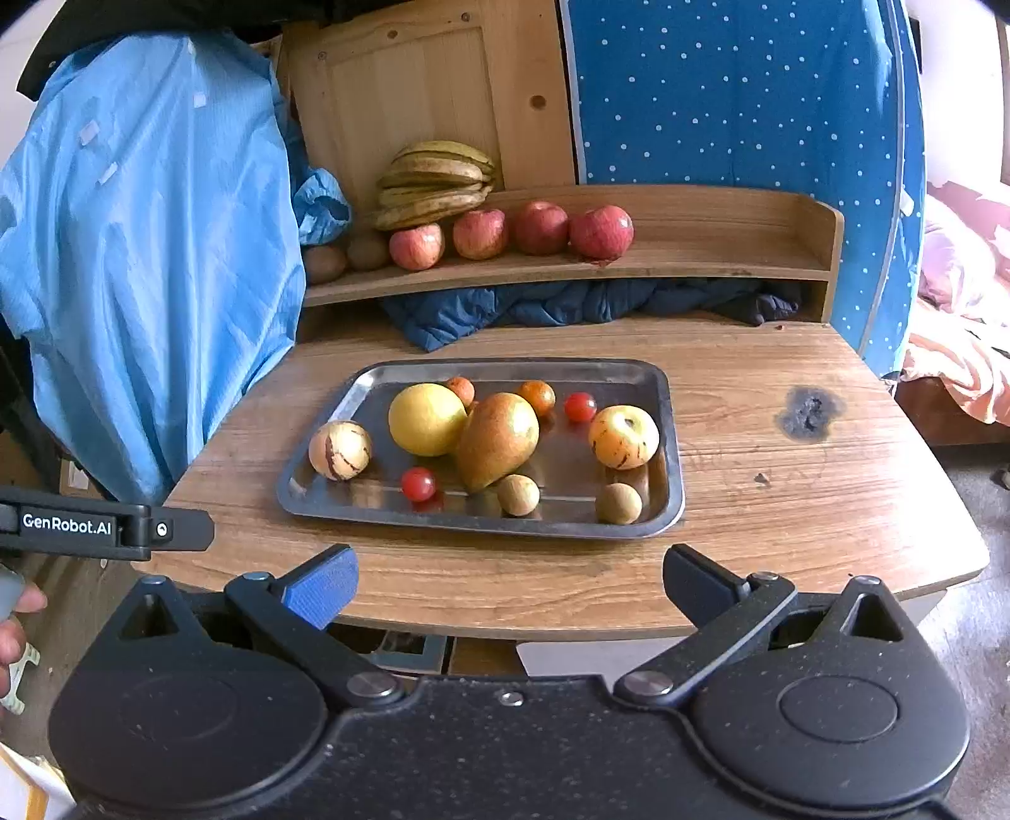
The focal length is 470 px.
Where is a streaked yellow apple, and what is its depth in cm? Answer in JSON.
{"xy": [623, 437], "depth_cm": 30.7}
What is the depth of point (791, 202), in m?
0.47
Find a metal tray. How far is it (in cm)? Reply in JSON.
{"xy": [670, 442], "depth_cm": 33.0}
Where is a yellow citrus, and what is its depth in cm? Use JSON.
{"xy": [427, 420], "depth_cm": 34.0}
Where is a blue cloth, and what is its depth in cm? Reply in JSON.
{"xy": [569, 303], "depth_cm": 50.4}
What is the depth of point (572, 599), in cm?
26.0
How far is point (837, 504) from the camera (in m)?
0.28
